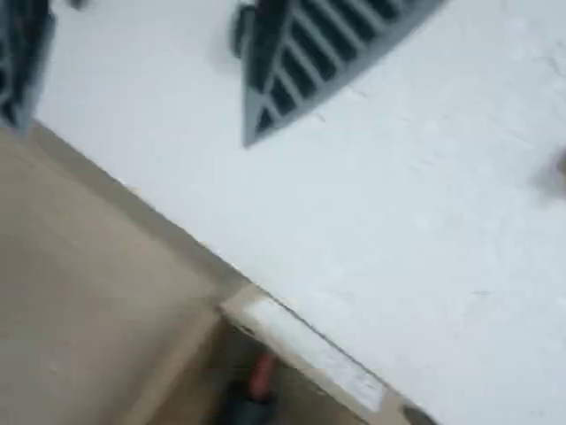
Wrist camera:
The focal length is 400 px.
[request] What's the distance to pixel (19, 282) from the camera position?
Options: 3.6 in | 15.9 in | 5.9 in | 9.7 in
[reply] 9.7 in
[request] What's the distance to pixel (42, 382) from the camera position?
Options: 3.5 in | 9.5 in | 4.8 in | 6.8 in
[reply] 9.5 in
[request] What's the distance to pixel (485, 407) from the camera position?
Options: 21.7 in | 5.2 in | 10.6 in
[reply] 10.6 in
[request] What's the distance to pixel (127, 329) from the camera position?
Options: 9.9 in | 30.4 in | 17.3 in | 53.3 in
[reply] 9.9 in
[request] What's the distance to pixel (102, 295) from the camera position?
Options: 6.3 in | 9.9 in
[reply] 9.9 in
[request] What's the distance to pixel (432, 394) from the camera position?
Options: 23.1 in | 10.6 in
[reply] 10.6 in
